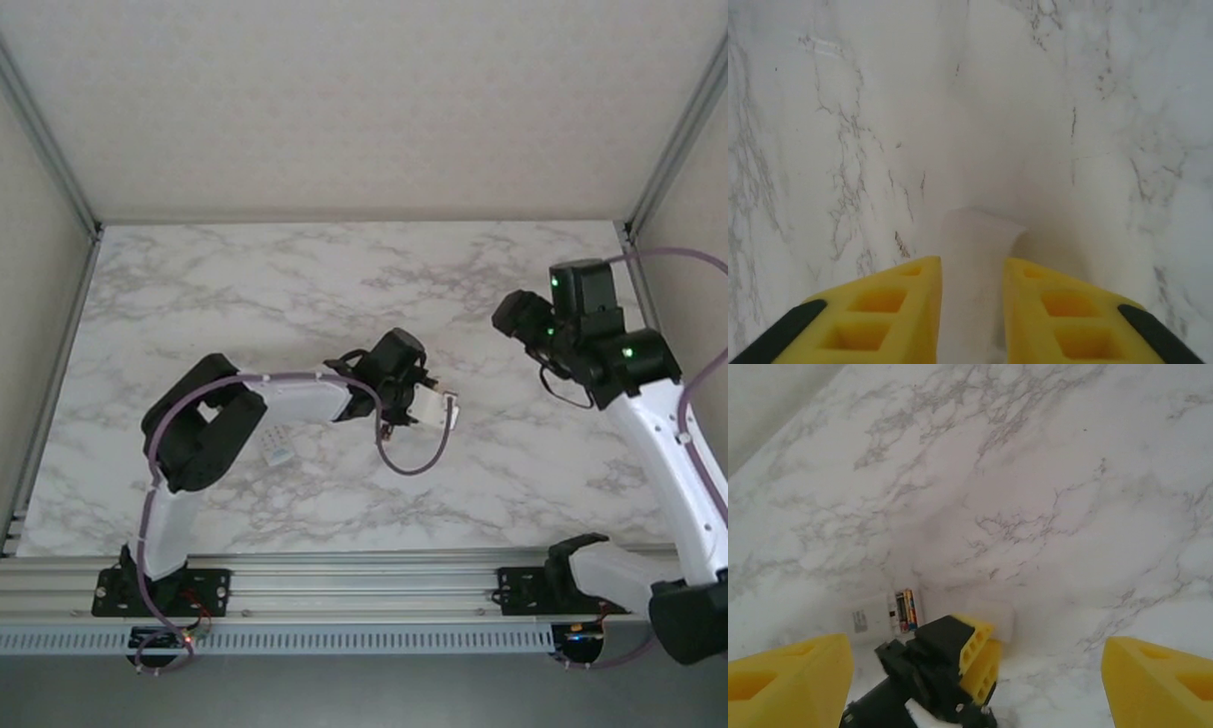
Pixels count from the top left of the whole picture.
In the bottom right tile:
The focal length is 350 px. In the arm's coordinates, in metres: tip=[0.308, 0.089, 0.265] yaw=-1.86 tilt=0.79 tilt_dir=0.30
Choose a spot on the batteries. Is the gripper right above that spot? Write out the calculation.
Batteries: pixel (904, 610)
Spot straight below the gripper: (1114, 609)
Gap right in the picture ~ -0.225 m
Gap up in the picture ~ -0.008 m
Picture right, in the arm's axes = (cos(yaw), sin(yaw)) = (cos(-1.86), sin(-1.86)) = (-0.285, -0.958)
Picture up, in the arm's axes = (-sin(yaw), cos(yaw)) = (0.958, -0.285)
Move = gap right * picture right + gap up * picture up = -0.225 * (-0.285, -0.958) + (-0.008) * (0.958, -0.285) = (0.056, 0.218) m
New position = tip + move = (0.308, 0.089) + (0.056, 0.218) = (0.364, 0.307) m
Length of the move = sqrt(0.056**2 + 0.218**2) = 0.225 m
Lined up (within 0.02 m)? 0.225 >= 0.02, so no
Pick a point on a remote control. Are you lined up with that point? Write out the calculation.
Remote control: pixel (864, 619)
Spot straight below the gripper: (1114, 609)
Gap right in the picture ~ -0.283 m
Gap up in the picture ~ -0.021 m
Picture right, in the arm's axes = (cos(yaw), sin(yaw)) = (cos(-1.86), sin(-1.86)) = (-0.285, -0.958)
Picture up, in the arm's axes = (-sin(yaw), cos(yaw)) = (0.958, -0.285)
Move = gap right * picture right + gap up * picture up = -0.283 * (-0.285, -0.958) + (-0.021) * (0.958, -0.285) = (0.061, 0.277) m
New position = tip + move = (0.308, 0.089) + (0.061, 0.277) = (0.369, 0.366) m
Length of the move = sqrt(0.061**2 + 0.277**2) = 0.284 m
Lined up (within 0.02 m)? 0.284 >= 0.02, so no
